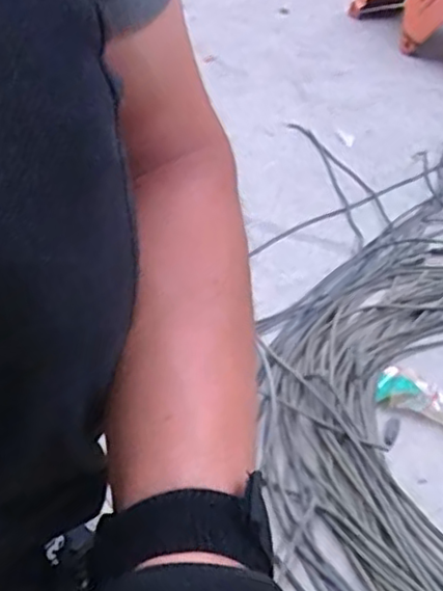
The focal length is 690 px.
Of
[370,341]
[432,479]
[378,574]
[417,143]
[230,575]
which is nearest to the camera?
[230,575]

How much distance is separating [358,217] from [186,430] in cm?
66.6

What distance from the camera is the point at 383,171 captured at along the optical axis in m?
0.926

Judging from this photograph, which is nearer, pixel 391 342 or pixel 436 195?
pixel 391 342

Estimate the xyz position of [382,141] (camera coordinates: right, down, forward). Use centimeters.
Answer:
(23.5, -22.4, 100.8)

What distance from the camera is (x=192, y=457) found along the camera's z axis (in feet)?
0.774

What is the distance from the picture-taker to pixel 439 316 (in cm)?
72.6

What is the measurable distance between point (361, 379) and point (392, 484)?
11.1 centimetres

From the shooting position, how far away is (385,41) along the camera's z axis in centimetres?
130.4

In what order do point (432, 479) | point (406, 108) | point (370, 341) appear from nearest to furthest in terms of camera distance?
point (432, 479), point (370, 341), point (406, 108)

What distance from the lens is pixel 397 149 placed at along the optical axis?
0.985 m

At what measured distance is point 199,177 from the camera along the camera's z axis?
0.292 metres

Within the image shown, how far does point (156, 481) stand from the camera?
23.2 cm

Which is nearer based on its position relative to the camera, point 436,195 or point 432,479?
point 432,479

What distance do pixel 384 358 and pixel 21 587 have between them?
399 millimetres

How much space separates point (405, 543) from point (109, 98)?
455 millimetres

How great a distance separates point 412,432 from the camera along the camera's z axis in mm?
608

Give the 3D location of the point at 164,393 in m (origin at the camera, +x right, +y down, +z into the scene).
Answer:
(-0.020, 0.035, 0.248)

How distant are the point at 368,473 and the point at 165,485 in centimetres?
37.7

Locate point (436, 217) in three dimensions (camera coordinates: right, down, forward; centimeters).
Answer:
(27.1, -9.8, 86.7)

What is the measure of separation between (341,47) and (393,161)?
1.525ft

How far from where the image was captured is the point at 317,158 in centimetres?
98.0

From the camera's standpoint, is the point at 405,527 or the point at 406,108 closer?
the point at 405,527
